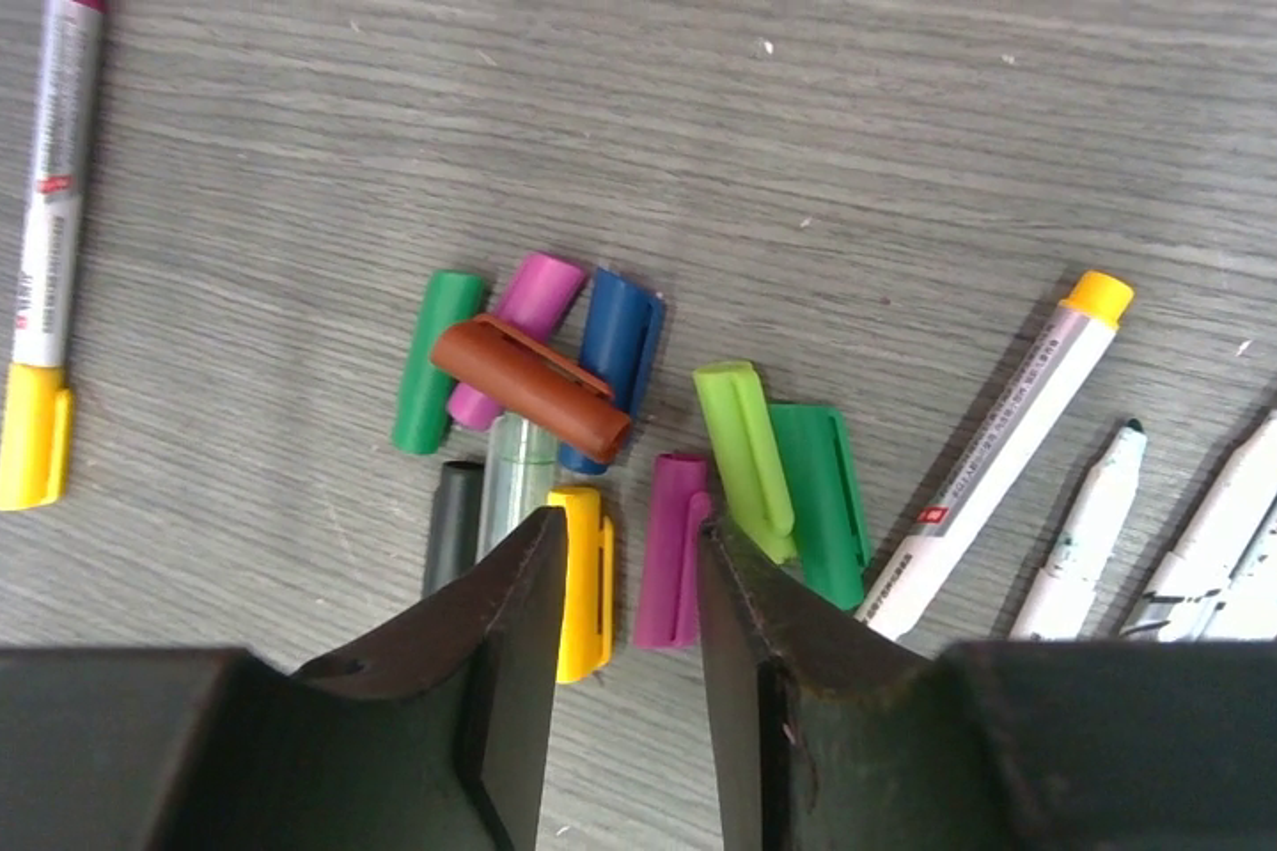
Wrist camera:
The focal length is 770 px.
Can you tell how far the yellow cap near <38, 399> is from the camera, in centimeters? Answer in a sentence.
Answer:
The yellow cap near <38, 399> sits 20.2 centimeters from the camera.
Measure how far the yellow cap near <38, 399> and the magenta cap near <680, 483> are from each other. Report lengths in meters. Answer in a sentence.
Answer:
The distance separating the yellow cap near <38, 399> and the magenta cap near <680, 483> is roughly 0.176 meters.
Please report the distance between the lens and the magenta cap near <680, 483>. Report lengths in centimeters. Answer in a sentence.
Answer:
The magenta cap near <680, 483> is at a depth of 15.4 centimeters.
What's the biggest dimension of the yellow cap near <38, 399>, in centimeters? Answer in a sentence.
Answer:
The maximum extent of the yellow cap near <38, 399> is roughly 3.9 centimeters.
